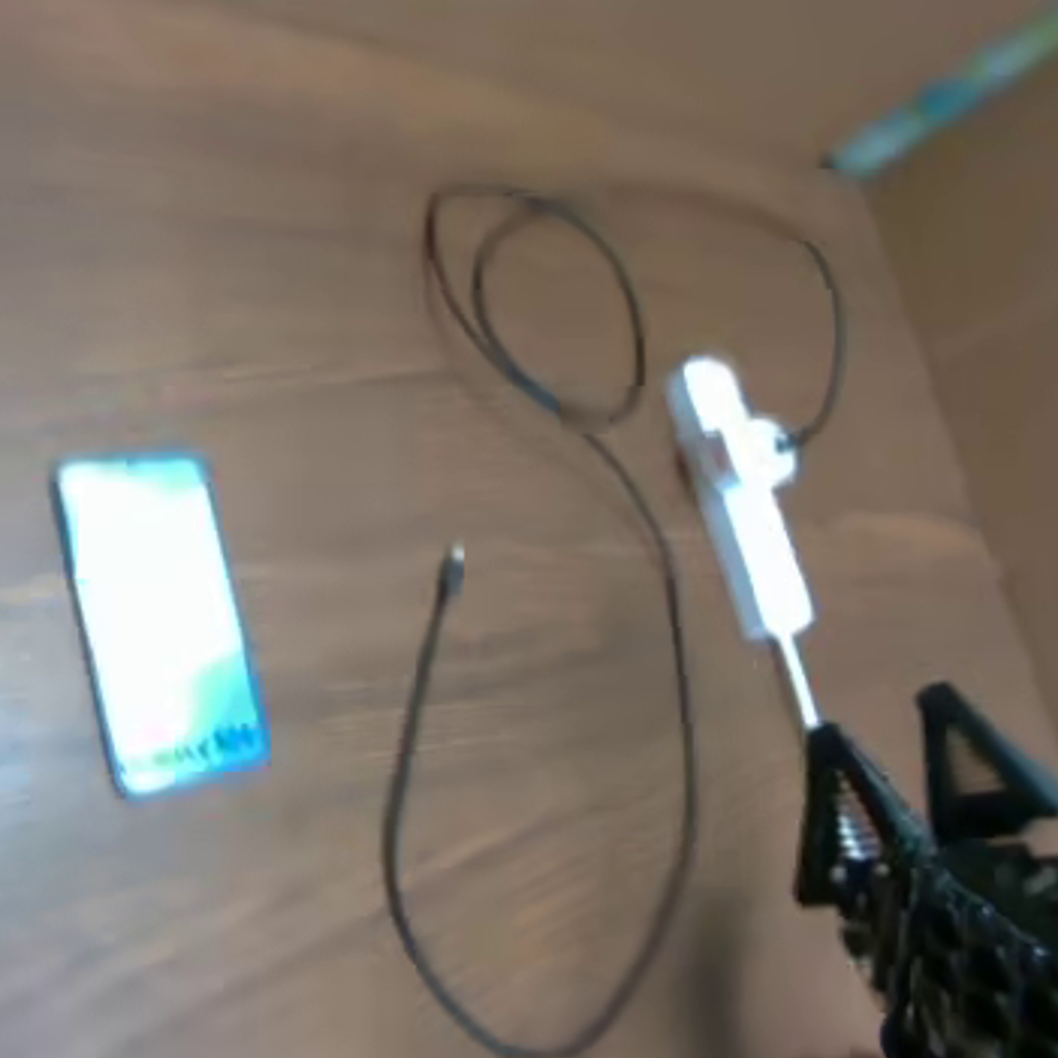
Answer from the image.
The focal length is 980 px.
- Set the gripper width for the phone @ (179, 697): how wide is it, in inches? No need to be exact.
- 3 inches, roughly.
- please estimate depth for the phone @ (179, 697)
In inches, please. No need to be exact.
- Maybe 18 inches.
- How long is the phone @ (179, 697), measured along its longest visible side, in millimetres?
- About 162 millimetres, I think.
